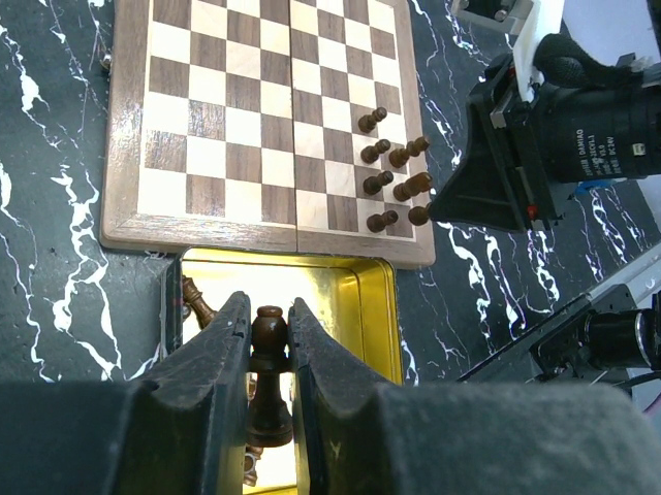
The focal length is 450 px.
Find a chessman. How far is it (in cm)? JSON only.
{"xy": [419, 183], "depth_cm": 37.8}
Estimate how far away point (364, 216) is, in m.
0.383
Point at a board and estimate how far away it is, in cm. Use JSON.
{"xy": [249, 77], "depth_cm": 36.5}
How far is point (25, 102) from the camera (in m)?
0.313
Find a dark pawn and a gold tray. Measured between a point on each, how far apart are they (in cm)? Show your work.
Dark pawn: at (373, 183), depth ~ 38.3 cm
Gold tray: at (346, 288), depth ~ 38.2 cm
Gap in the image plane ~ 9.3 cm
Depth gap = 38.3 - 38.2 = 0.1 cm
Straight-line distance = sqrt(gap in the image plane**2 + depth gap**2) = sqrt(9.3**2 + 0.1**2) = 9.3 cm
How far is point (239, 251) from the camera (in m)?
0.327
